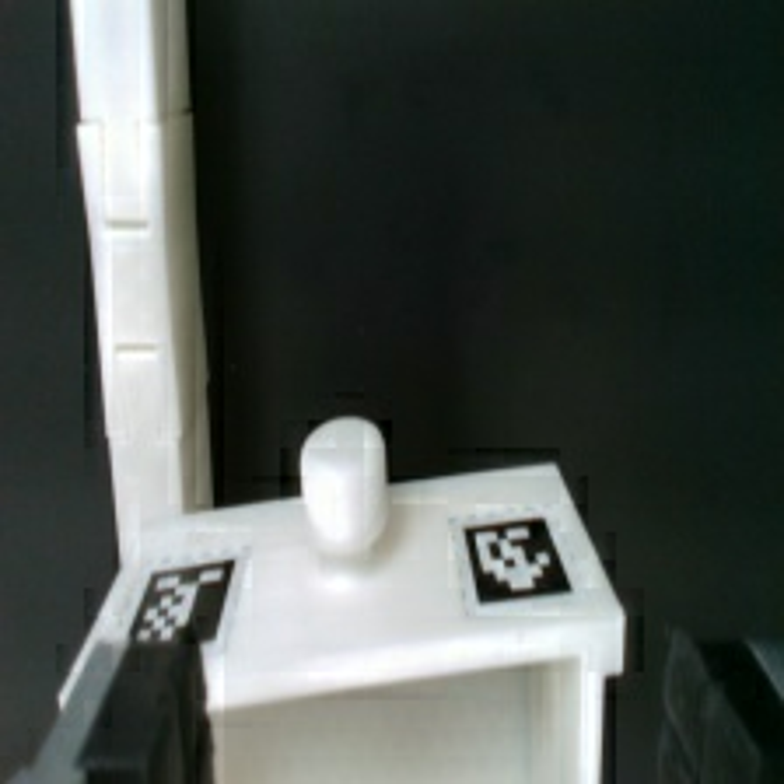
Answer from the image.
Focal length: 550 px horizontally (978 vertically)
To grasp the round white knob at column 344, row 484, the gripper must open about 18 millimeters.
The round white knob at column 344, row 484 lies at roughly 113 millimeters from the camera.
